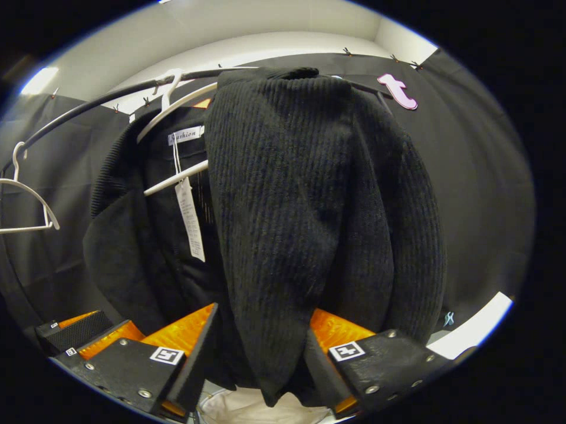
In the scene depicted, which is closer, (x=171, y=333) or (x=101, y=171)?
(x=171, y=333)

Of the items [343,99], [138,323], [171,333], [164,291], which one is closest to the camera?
[171,333]

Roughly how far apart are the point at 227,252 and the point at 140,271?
5.51 inches

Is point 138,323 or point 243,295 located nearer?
point 243,295

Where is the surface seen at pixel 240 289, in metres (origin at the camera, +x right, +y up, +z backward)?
(-0.023, -0.051, -0.098)

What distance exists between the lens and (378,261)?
97 millimetres

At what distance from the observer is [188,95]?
5.98 inches

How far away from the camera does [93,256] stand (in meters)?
0.117

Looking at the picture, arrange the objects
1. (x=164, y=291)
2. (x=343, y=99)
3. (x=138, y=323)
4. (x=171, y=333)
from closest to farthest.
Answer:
(x=171, y=333) → (x=343, y=99) → (x=138, y=323) → (x=164, y=291)

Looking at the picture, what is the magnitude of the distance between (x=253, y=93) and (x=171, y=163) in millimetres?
144

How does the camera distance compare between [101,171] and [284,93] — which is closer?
[284,93]

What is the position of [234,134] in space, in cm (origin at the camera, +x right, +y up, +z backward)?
(-2.6, 5.1, -9.7)

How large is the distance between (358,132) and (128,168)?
242mm

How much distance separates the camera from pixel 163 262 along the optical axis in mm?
195

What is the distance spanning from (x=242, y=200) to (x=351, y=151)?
68 mm

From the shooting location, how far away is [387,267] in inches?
3.75

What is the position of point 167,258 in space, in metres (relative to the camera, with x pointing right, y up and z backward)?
(-0.148, -0.069, -0.205)

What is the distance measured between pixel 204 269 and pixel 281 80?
22.8cm

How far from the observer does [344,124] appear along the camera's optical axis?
0.306ft

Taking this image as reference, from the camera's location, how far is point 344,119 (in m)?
0.094

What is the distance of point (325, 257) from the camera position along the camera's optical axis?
0.310 ft

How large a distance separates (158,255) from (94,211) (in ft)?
0.344

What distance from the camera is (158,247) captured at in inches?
7.78
